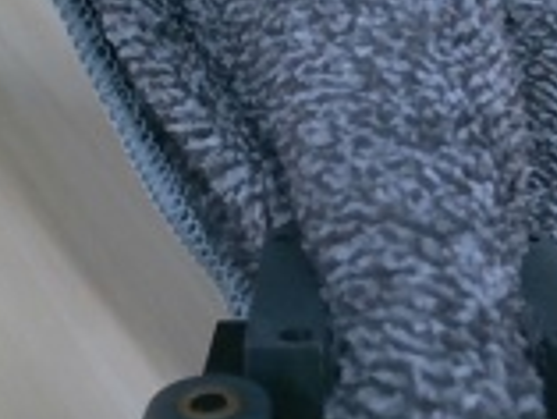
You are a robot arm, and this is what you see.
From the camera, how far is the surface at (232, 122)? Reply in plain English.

It's 10.4 centimeters away.

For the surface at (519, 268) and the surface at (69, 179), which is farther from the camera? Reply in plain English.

I think the surface at (69, 179).

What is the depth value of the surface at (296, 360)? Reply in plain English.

Maybe 7.3 centimeters.

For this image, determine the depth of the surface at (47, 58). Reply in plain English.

That's 18.9 centimeters.

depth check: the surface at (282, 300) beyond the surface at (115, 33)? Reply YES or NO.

NO

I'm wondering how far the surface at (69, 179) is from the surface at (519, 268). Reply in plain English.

Best guess: 11.2 centimeters.

